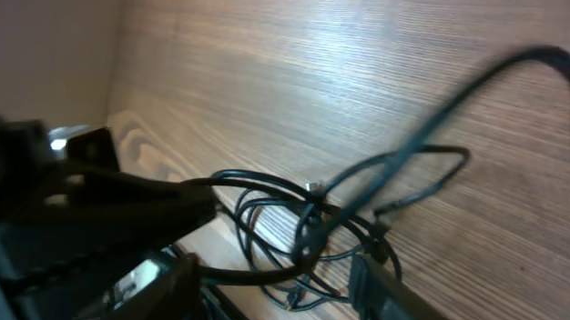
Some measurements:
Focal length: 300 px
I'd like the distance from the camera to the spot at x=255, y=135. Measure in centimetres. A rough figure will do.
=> 41cm.
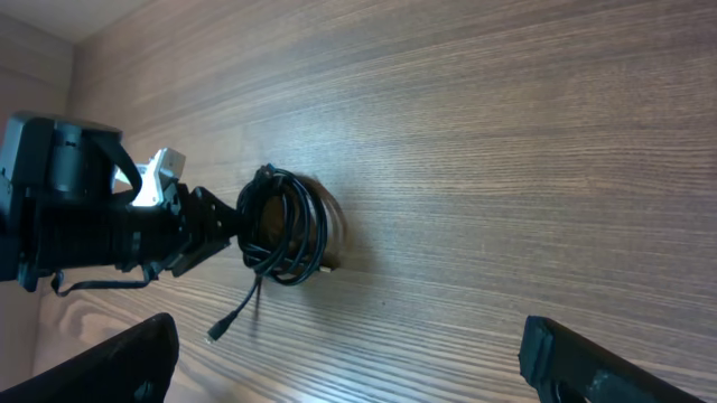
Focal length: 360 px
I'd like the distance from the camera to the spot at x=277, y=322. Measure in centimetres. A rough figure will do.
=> 43cm.
